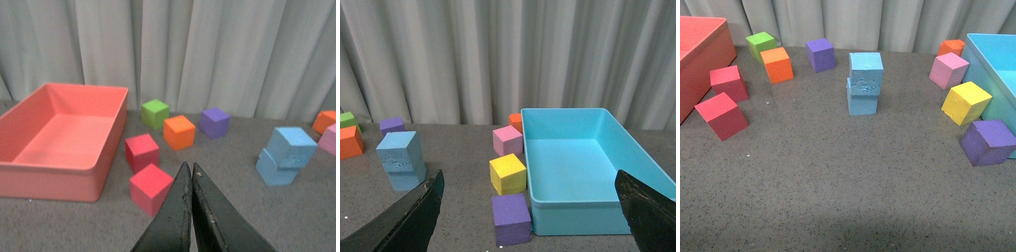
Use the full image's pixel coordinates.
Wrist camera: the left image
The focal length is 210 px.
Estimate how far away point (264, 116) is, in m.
0.727
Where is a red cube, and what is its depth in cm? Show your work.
Location: (151, 188)
Edges: (137, 204), (161, 169)
Apparent size = √((161 − 137)² + (204 − 169)²) = 42 px
True size ≈ 8.0 cm
Distance = focal length × true size / apparent size = 210 × 8.0 / 42 = 40.0 cm
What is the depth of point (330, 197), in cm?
45.1
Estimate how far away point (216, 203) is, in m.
0.071
